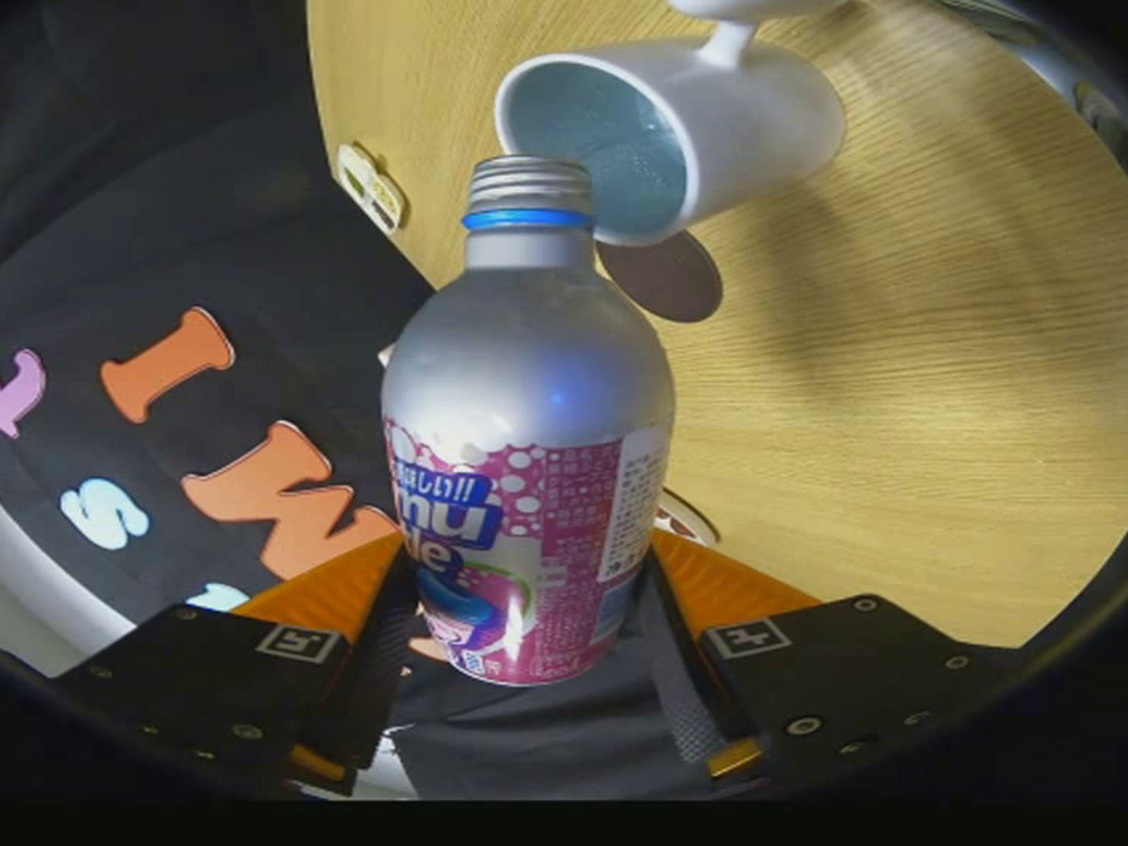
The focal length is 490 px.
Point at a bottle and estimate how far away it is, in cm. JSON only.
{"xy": [526, 373], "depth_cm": 8.8}
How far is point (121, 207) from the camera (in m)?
0.551
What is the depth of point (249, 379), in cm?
64.5
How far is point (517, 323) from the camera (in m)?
0.092
